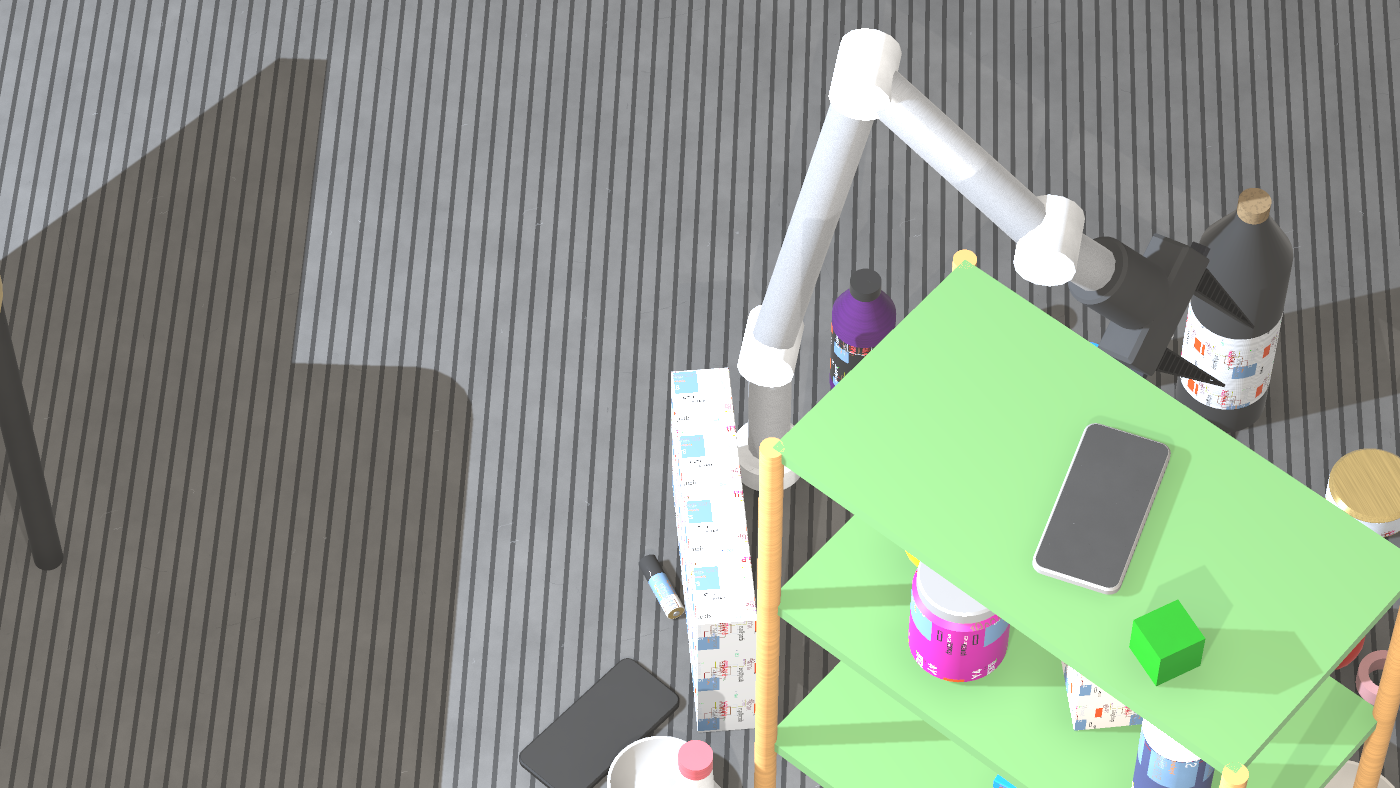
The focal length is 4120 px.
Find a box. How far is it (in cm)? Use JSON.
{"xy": [714, 550], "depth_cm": 368.9}
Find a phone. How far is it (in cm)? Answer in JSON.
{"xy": [599, 727], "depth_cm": 379.4}
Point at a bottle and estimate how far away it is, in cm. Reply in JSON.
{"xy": [859, 322], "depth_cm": 391.0}
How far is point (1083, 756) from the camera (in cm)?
326.3
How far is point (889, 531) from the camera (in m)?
3.124
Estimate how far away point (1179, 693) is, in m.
3.040
